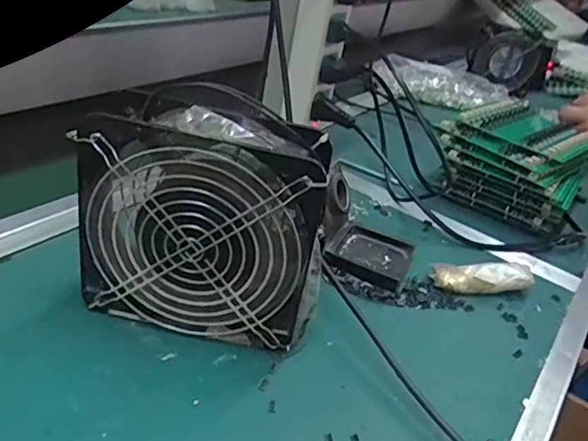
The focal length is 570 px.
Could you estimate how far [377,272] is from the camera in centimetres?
48.9

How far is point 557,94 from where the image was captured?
1131 mm

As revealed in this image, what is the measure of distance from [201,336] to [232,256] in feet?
0.246

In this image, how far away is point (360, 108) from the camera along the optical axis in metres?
0.844

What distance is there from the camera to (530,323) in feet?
1.556

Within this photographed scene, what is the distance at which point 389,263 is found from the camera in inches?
19.87

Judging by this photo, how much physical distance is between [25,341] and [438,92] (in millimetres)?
761

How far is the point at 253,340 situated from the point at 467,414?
6.03 inches

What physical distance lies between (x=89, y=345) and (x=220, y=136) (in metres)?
0.170

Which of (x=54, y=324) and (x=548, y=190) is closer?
(x=54, y=324)

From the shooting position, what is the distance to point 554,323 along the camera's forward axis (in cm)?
48.1

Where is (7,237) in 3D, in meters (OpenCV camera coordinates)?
(-0.235, 0.014, 0.464)

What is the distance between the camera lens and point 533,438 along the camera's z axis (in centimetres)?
36.7

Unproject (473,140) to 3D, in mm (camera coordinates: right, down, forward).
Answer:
(193, -86, 608)

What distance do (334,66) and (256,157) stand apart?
0.987 feet

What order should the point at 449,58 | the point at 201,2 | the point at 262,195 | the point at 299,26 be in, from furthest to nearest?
the point at 201,2 → the point at 449,58 → the point at 299,26 → the point at 262,195

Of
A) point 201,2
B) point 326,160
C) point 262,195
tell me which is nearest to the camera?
point 262,195

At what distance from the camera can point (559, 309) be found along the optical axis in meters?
0.502

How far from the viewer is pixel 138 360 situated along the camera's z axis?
37.1cm

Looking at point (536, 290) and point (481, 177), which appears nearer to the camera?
point (536, 290)

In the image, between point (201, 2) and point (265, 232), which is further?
point (201, 2)

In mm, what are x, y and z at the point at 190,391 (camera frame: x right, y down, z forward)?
(-65, 108, 356)

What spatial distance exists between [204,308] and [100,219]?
0.295ft
